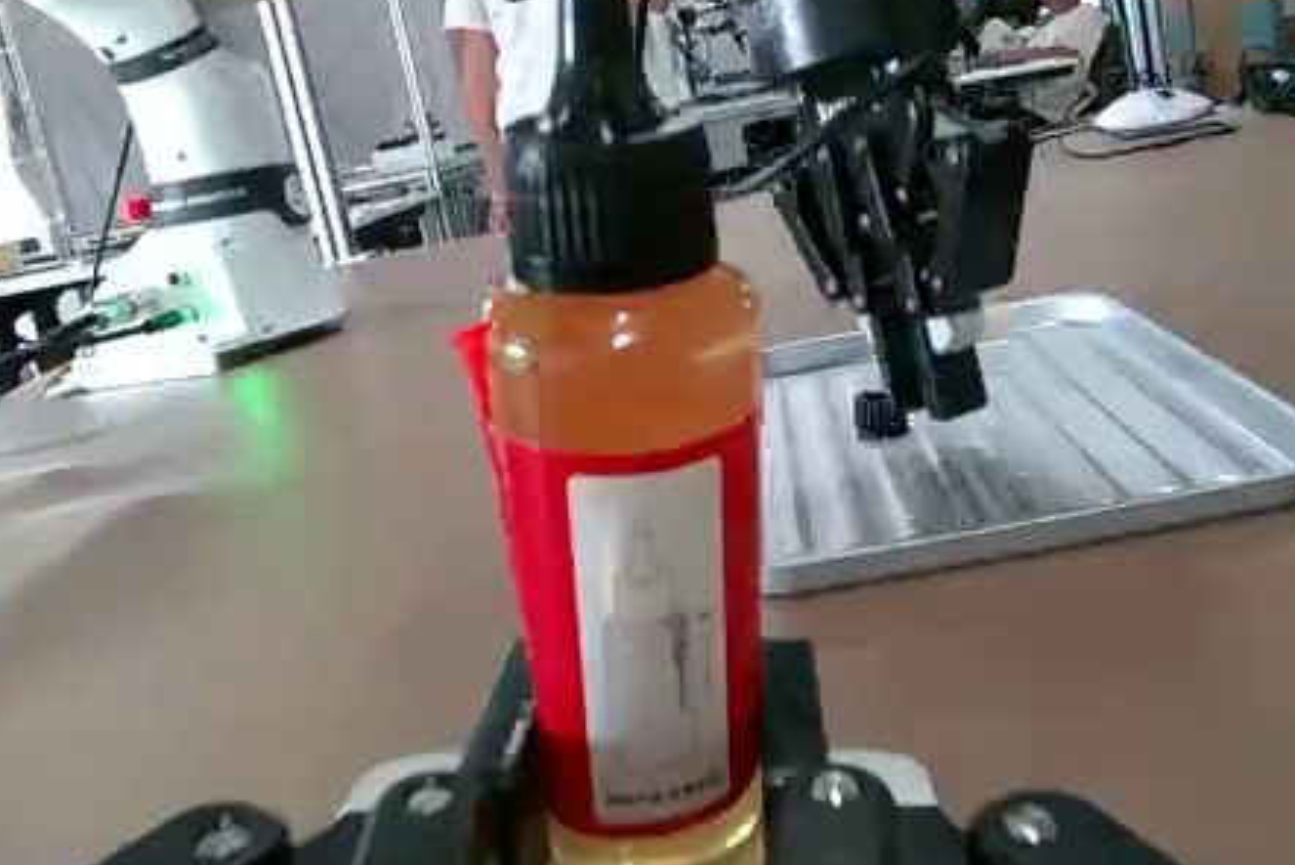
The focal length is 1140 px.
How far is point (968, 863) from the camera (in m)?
0.104
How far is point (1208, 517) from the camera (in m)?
0.330
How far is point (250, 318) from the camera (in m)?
0.910
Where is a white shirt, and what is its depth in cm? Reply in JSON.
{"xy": [522, 27], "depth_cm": 228.0}
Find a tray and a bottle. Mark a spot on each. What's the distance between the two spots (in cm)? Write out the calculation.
Tray: pixel (1114, 432), depth ≈ 40.4 cm
Bottle: pixel (619, 329), depth ≈ 11.2 cm
Gap across the image ≈ 15.5 cm
Depth gap = 40.4 - 11.2 = 29.2 cm
Total distance = √(gap across the image² + depth gap²) = √(15.5² + 29.2²) = 33.1 cm
